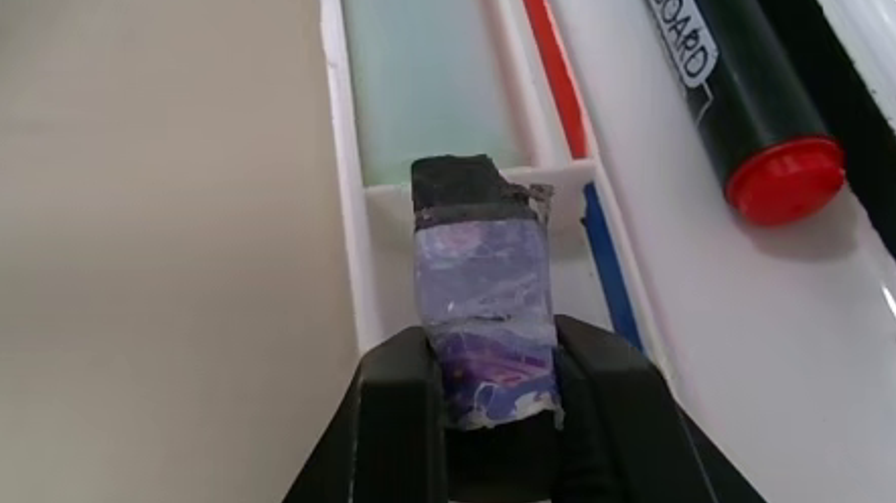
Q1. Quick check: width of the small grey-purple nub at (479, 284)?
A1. around 1.5 cm

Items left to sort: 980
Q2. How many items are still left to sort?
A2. 980 items

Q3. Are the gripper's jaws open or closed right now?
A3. Closed around an object

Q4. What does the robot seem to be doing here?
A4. It seems to be picking up or placing a small wrapped item at a white compartmented tray.

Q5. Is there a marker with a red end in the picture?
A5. Yes, a dark marker with a red end is at the upper right.

